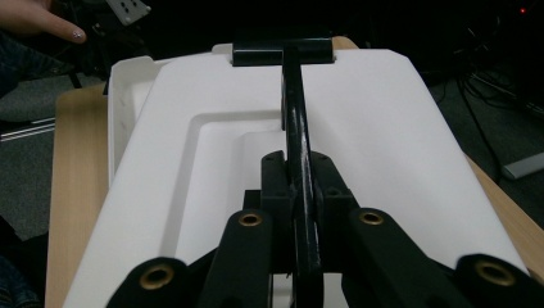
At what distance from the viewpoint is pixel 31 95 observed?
4.331 ft

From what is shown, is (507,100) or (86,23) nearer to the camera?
(86,23)

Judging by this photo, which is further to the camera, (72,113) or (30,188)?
(30,188)

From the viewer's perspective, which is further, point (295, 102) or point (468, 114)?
point (468, 114)

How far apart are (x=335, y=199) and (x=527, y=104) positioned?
174.5 centimetres

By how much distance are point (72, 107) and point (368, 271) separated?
21.98 inches

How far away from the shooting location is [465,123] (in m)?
1.300

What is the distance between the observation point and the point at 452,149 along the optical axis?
16.6 cm

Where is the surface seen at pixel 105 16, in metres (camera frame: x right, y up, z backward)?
(-0.211, 0.175, -0.352)

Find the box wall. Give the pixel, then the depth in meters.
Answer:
(126,96), 0.366 meters

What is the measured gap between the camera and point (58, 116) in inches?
18.00

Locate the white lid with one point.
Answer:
[379, 141]

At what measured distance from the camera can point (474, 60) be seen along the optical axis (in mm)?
1405

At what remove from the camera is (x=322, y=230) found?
7.6 cm

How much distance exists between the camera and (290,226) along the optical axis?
0.077m

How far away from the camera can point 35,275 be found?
38.9cm

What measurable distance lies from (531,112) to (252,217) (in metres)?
1.771

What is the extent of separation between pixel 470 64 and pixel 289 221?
1.751 metres

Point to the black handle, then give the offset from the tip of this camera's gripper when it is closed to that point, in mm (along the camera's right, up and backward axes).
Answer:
[297, 135], offset (0, 13, 19)

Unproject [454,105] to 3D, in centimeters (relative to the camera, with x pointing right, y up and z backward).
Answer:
(91.1, 23.8, -137.6)

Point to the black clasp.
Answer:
[282, 51]
